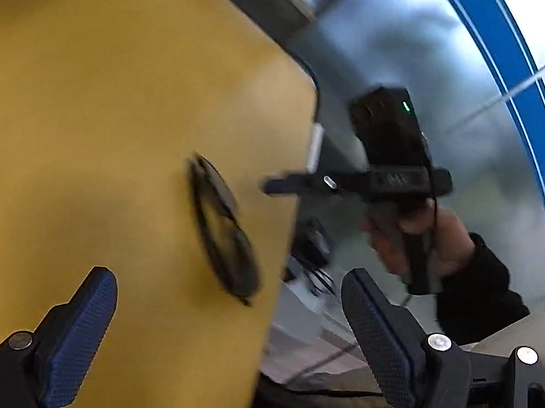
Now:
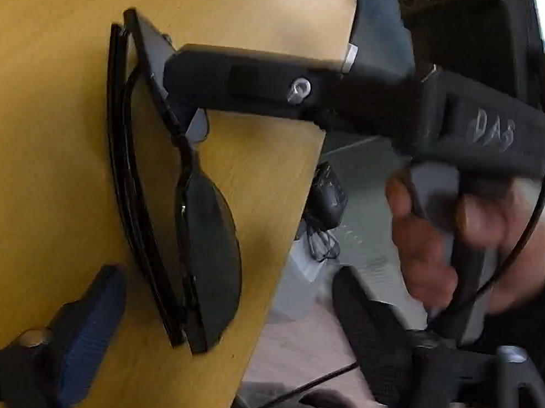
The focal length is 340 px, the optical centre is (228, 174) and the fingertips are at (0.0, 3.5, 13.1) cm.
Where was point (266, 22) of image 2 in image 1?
[252, 118]
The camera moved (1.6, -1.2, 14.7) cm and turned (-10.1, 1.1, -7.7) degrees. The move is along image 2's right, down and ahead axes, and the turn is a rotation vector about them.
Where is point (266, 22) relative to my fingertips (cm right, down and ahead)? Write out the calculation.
Same point in image 1: (252, 118)
Lens distortion: too large to triangulate
Depth ~ 29.2 cm
Right of the camera ~ 3.6 cm
Down from the camera ~ -14.2 cm
From the fingertips = (right, down, depth) - fingertips = (3.6, -14.2, 29.2) - (0.0, 3.5, 13.1) = (3.6, -17.7, 16.1) cm
Between the fingers? no
